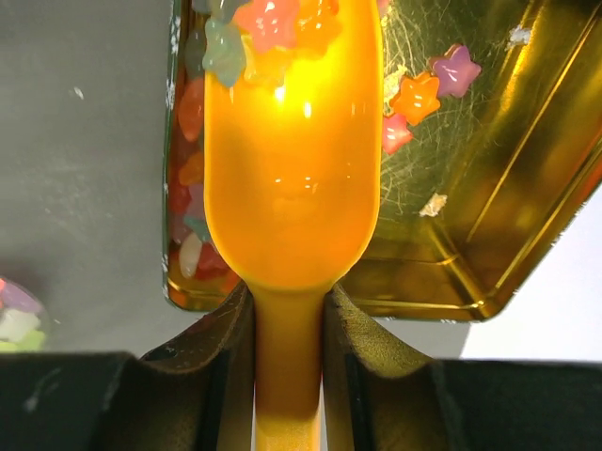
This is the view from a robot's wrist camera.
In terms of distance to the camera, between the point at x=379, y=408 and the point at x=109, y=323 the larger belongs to the point at x=109, y=323.
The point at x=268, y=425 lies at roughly 0.114 metres from the camera.
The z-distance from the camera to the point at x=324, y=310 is 0.112 metres.
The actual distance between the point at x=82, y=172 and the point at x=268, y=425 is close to 0.150 metres.
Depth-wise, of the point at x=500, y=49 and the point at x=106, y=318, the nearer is the point at x=500, y=49.
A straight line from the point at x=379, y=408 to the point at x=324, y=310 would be 0.061 metres long.
